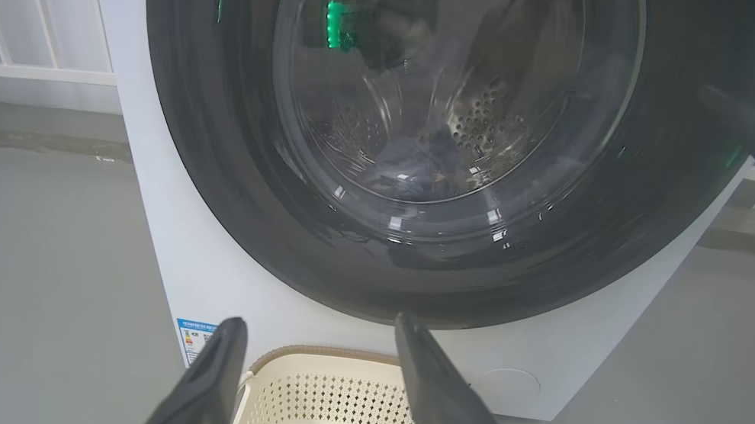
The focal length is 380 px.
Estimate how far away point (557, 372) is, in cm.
47.4
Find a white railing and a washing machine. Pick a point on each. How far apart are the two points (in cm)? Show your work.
White railing: pixel (72, 74), depth ≈ 97.7 cm
Washing machine: pixel (523, 197), depth ≈ 35.2 cm
Gap in the image plane ≈ 98.2 cm
Depth gap = 97.7 - 35.2 = 62.5 cm
Total distance = √(gap in the image plane² + depth gap²) = √(98.2² + 62.5²) = 116.4 cm
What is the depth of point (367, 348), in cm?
49.3
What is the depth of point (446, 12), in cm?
29.6
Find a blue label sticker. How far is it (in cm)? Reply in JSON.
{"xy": [194, 331], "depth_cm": 52.0}
